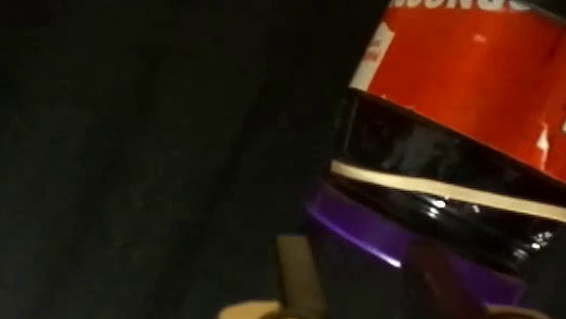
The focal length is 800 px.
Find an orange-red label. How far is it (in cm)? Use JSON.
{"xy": [471, 59], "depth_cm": 18.8}
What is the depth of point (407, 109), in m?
0.194
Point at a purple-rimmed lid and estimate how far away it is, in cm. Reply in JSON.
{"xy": [374, 234], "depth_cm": 19.9}
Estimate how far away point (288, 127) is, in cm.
66.7
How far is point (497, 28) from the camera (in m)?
0.186
